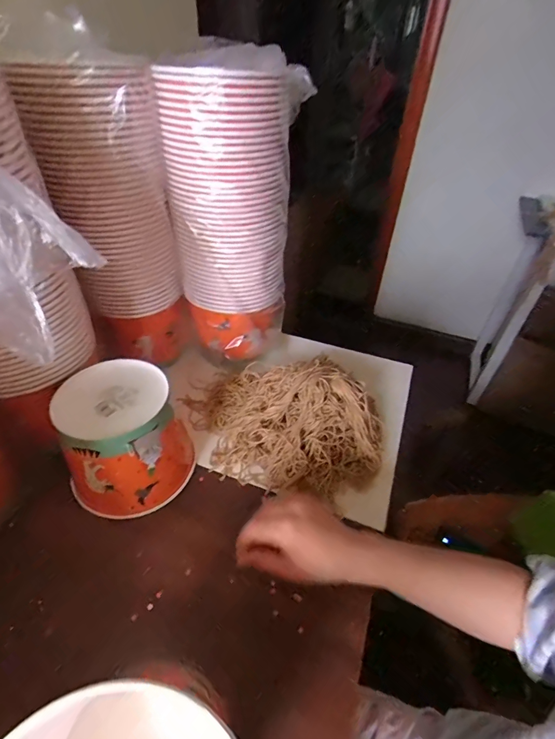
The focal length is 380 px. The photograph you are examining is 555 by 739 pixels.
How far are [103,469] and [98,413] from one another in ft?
0.207

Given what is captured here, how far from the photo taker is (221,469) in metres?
0.528

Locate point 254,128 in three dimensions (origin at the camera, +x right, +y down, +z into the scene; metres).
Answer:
(-0.026, -0.274, 0.430)

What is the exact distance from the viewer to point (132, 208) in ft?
1.574

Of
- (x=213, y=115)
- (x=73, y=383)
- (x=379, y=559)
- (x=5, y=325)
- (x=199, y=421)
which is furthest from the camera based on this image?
(x=199, y=421)

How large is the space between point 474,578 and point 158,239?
0.543 m

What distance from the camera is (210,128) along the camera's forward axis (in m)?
0.427

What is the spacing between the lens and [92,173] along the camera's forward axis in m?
0.442

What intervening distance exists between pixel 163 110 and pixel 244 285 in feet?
0.752

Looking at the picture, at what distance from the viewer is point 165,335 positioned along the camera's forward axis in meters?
0.633

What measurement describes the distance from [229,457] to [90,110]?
0.447 meters

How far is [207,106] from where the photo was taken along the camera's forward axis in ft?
1.360

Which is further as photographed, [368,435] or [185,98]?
[368,435]

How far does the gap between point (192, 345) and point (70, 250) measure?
14.42 inches

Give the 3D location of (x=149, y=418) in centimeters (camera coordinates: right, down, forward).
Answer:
(-14.4, 5.5, 42.5)

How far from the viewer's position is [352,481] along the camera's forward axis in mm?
505

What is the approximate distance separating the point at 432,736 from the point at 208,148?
739mm

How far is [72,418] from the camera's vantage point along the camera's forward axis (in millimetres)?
424

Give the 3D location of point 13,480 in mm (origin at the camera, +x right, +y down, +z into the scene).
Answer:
(-319, 134, 457)

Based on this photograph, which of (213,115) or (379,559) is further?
(213,115)

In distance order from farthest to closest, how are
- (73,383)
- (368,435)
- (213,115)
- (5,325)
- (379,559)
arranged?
(368,435)
(73,383)
(213,115)
(379,559)
(5,325)

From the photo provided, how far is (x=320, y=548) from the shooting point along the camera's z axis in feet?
1.098

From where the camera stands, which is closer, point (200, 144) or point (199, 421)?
point (200, 144)
